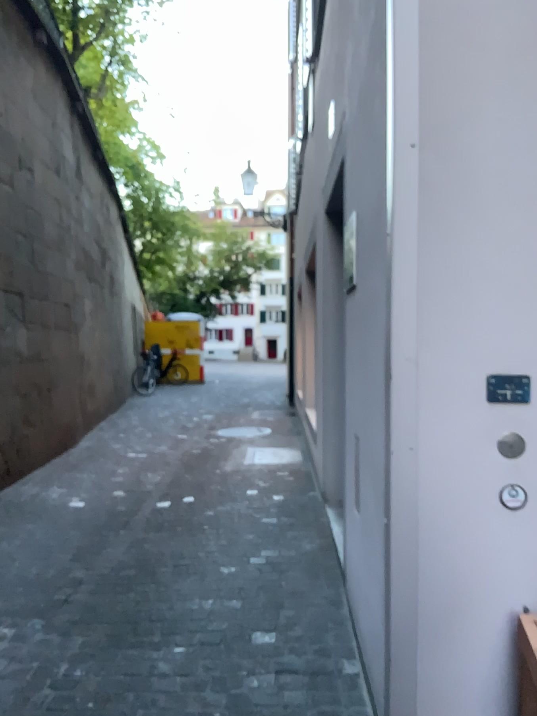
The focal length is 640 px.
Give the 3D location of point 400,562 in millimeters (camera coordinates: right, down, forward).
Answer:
(369, 570, 1791)

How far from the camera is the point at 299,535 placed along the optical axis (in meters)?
3.84

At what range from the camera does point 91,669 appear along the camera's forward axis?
8.04 ft

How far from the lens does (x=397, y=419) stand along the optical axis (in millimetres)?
1773

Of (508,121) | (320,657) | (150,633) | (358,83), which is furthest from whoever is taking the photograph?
(150,633)

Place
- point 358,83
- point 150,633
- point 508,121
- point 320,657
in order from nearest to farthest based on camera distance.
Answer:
point 508,121 < point 358,83 < point 320,657 < point 150,633

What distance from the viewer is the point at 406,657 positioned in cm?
179

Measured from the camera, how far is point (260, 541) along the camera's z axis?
3.75m

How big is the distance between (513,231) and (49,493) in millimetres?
4054

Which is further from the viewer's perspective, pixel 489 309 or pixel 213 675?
pixel 213 675

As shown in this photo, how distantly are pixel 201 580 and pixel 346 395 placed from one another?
1343 mm

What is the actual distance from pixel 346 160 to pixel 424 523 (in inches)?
52.9

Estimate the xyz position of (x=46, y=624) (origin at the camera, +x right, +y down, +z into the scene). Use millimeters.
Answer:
(-984, 1183, 2838)

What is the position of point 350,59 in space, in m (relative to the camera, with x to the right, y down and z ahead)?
(0.29, -1.08, 2.31)

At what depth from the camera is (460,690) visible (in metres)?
1.77

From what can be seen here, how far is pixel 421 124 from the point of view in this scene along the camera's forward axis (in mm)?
1762

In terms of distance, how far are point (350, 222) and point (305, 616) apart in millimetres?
1688

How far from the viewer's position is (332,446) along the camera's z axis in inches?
156

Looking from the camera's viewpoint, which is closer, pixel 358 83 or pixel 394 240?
pixel 394 240

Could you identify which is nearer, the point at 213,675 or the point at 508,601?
the point at 508,601

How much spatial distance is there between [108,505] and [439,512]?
3.22m

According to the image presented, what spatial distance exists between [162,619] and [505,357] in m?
1.95

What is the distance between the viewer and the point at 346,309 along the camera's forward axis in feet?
8.50
